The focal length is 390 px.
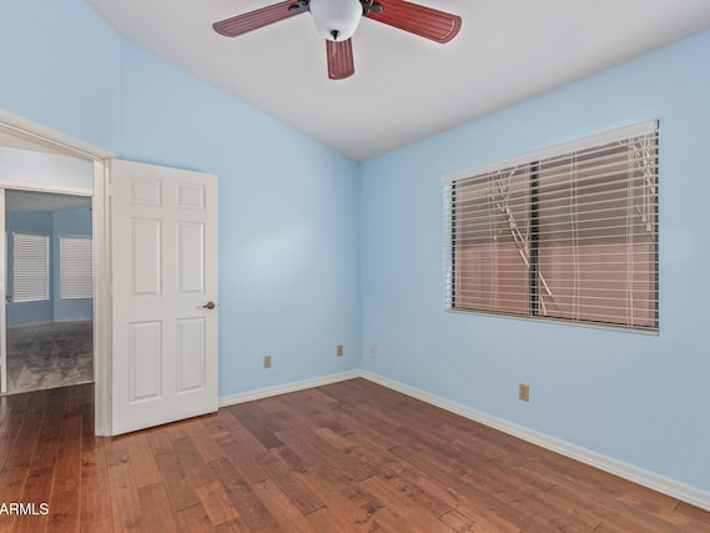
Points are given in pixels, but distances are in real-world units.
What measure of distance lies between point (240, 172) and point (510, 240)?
96.5 inches

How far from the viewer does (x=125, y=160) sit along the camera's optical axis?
3.03m

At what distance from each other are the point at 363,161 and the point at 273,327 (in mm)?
2090

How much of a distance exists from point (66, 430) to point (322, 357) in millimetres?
2202

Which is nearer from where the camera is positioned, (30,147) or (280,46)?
(280,46)

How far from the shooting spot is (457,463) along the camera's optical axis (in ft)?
8.06

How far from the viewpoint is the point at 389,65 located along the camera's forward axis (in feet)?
8.73

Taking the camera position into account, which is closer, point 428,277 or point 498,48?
point 498,48

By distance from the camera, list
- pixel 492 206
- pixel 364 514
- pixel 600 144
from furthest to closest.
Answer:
pixel 492 206 → pixel 600 144 → pixel 364 514

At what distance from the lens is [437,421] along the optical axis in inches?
124

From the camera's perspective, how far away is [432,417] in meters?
3.22

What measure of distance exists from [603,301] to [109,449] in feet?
11.2

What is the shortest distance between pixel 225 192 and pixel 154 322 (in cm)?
127

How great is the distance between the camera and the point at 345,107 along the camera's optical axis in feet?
11.0

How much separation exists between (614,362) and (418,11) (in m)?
2.22

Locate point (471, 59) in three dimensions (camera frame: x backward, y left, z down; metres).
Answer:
(-2.45, -0.73, -1.30)

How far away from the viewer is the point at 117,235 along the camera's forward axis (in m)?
2.95

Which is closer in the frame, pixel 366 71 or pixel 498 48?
pixel 498 48

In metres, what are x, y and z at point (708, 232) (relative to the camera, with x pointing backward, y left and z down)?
(-1.99, -1.82, -0.17)

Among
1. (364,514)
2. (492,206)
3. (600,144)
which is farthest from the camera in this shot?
(492,206)

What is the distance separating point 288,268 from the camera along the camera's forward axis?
3.94m

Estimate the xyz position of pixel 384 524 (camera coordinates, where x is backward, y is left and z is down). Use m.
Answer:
(-1.88, -0.15, 1.25)

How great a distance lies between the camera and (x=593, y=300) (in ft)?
8.21
